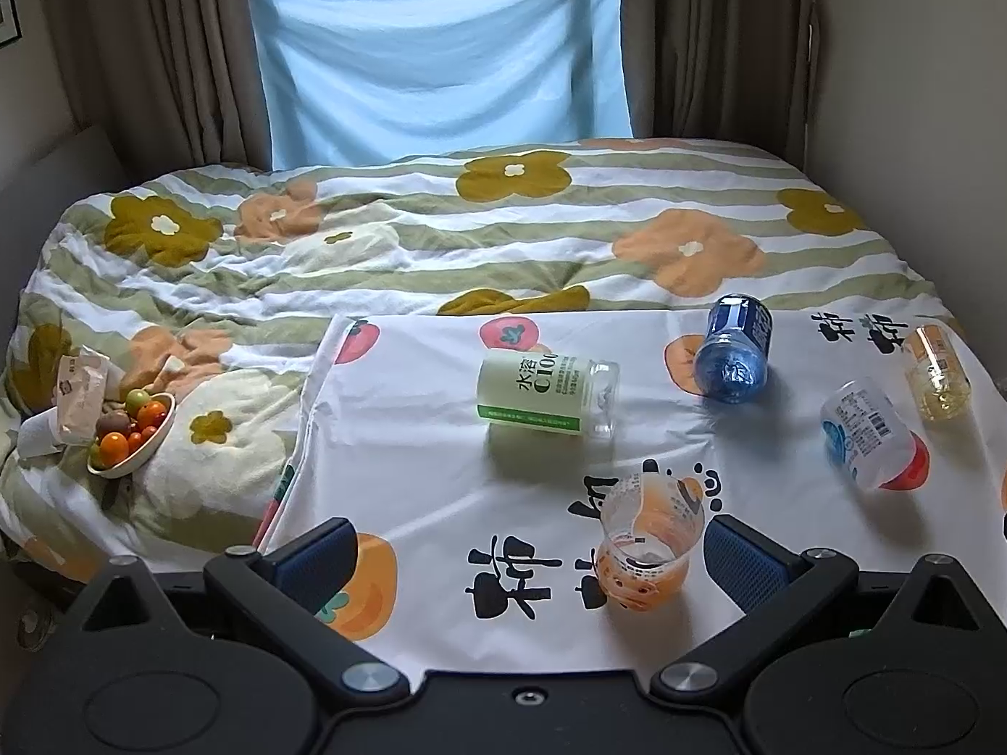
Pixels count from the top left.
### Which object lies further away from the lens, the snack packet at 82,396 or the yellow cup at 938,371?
snack packet

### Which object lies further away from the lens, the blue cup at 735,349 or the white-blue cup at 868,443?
blue cup

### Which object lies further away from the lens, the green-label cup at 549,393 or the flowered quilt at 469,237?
flowered quilt

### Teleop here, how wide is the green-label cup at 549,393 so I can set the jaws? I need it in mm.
61

